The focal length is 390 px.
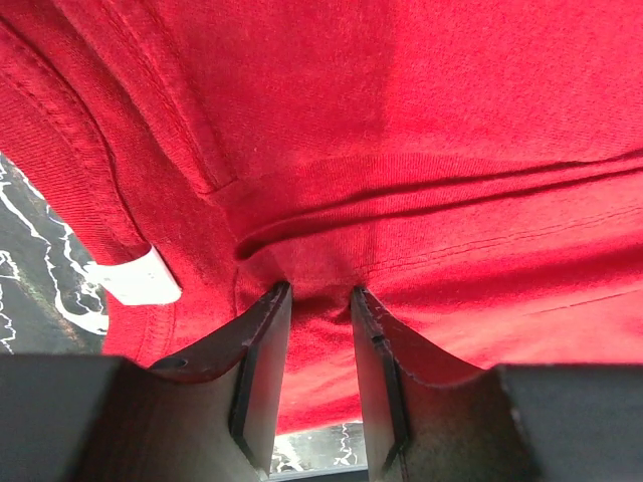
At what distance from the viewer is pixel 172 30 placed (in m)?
0.088

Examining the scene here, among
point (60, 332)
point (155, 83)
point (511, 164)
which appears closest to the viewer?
point (155, 83)

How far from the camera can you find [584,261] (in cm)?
15.2

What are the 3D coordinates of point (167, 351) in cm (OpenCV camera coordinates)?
(-6.4, 4.4, 16.0)

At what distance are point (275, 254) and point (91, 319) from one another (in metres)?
0.082

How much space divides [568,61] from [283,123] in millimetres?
74

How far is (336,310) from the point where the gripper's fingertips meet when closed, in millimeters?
10

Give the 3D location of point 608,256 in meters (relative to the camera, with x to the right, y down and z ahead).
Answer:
(0.112, 0.005, 0.152)

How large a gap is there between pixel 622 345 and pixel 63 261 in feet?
0.829

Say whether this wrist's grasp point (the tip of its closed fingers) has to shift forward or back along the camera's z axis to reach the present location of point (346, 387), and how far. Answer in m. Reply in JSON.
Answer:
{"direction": "forward", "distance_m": 0.048}

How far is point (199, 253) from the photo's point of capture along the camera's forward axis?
13.0 centimetres

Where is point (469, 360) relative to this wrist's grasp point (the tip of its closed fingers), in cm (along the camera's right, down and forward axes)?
(7.5, 3.9, 4.5)

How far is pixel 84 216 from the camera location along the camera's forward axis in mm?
115

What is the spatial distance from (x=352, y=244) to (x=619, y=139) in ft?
0.279

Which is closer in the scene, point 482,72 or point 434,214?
point 482,72

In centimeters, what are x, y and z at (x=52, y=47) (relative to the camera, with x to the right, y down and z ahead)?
(-6.3, -4.6, 9.0)

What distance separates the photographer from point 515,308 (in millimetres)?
161

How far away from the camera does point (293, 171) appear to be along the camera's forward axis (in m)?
0.114

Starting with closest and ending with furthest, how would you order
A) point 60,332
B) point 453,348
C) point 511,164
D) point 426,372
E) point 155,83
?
point 426,372 < point 155,83 < point 511,164 < point 60,332 < point 453,348

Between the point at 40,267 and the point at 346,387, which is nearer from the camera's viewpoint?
the point at 40,267

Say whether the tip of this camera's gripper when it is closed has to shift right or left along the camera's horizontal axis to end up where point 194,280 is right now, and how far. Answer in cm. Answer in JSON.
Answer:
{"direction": "left", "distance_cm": 4.3}

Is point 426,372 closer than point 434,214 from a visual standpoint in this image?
Yes

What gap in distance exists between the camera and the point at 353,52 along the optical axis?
0.093 metres

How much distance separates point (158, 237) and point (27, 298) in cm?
6.2

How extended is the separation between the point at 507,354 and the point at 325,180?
14.0 centimetres

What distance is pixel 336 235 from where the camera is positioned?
0.129 metres

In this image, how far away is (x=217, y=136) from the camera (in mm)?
105
